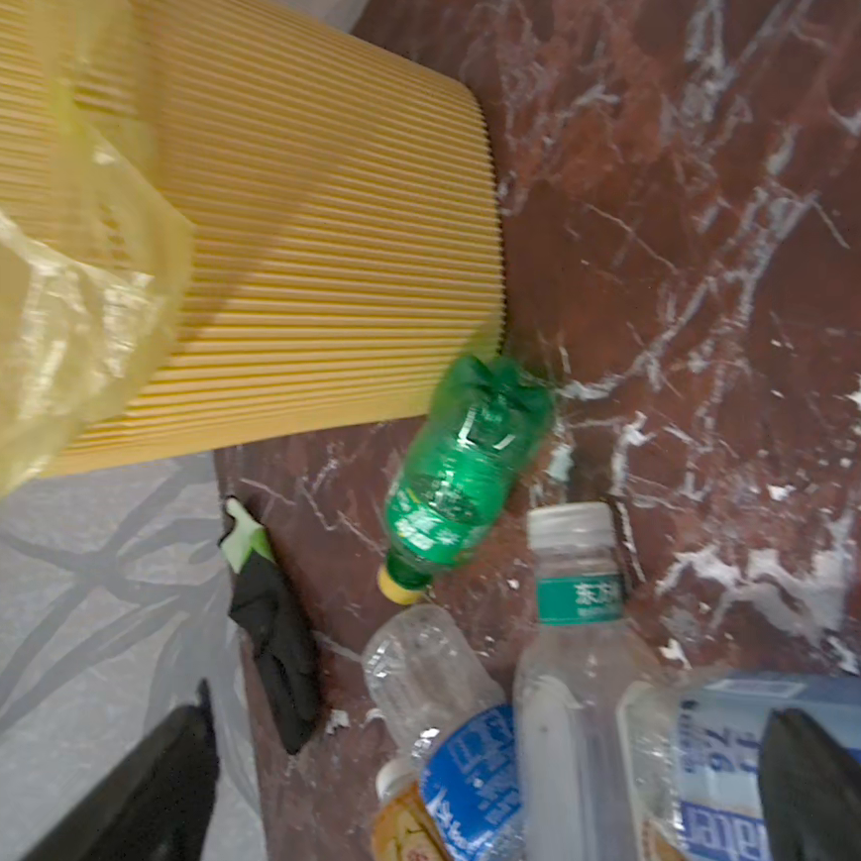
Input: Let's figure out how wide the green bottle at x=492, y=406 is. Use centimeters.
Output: That'd be about 5.7 cm.
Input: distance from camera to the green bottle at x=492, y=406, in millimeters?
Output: Close to 333 mm.
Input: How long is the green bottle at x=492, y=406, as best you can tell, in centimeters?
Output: Around 15.8 cm, longest side.
